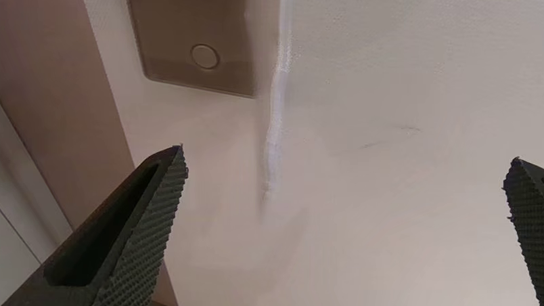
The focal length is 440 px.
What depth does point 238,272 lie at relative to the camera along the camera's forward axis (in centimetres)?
39.1

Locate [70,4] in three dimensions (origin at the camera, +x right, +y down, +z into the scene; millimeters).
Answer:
(-198, -146, 455)

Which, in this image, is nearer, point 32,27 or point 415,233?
point 415,233

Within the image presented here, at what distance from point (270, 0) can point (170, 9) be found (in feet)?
0.16

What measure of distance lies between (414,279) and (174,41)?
0.820 feet

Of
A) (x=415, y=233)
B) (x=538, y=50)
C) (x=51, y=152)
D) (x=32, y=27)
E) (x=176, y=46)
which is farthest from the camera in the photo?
(x=51, y=152)

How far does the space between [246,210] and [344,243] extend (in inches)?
3.06

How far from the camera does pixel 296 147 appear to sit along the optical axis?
0.26 metres

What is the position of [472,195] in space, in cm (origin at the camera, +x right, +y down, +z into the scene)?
(12.2, 2.6, 25.3)

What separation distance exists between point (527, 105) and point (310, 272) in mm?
221

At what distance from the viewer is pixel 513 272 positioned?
0.975 feet

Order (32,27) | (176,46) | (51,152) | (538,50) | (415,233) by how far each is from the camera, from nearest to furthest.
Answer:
(538,50) → (176,46) → (415,233) → (32,27) → (51,152)

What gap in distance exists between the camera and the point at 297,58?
0.22 metres

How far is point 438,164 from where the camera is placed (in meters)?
0.24

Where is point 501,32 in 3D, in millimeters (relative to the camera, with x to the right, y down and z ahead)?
(98, -52, 182)

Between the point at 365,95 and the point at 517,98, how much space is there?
0.07 m

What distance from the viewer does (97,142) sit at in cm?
61.8

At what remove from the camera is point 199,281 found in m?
0.43

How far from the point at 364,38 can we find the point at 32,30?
42.8cm

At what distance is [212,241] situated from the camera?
36.2 centimetres

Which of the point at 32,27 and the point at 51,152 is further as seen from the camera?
the point at 51,152

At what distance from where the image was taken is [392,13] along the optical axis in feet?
0.63

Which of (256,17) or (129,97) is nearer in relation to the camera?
(256,17)
